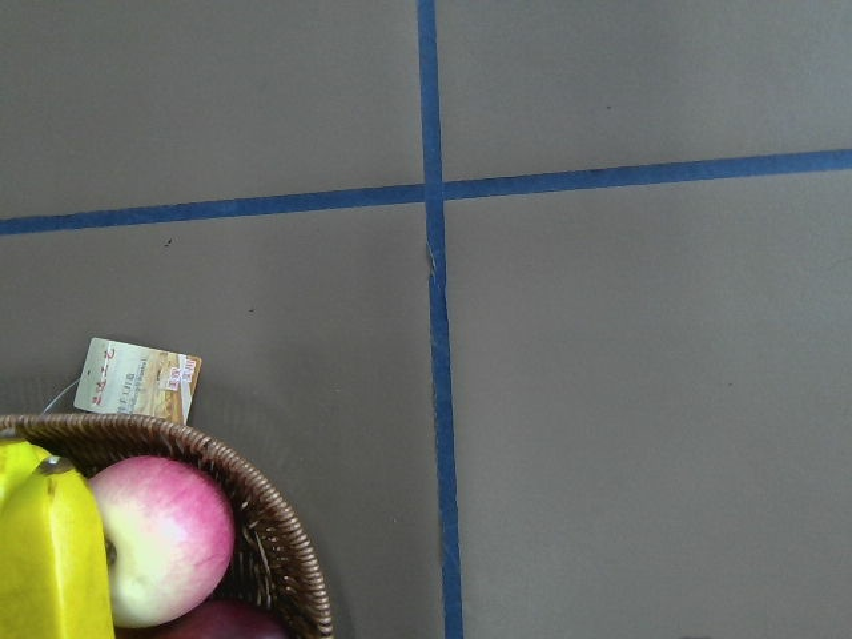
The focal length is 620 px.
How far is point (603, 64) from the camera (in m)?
0.329
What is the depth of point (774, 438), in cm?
31.7
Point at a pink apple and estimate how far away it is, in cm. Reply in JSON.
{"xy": [167, 515], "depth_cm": 28.7}
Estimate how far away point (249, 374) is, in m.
0.357
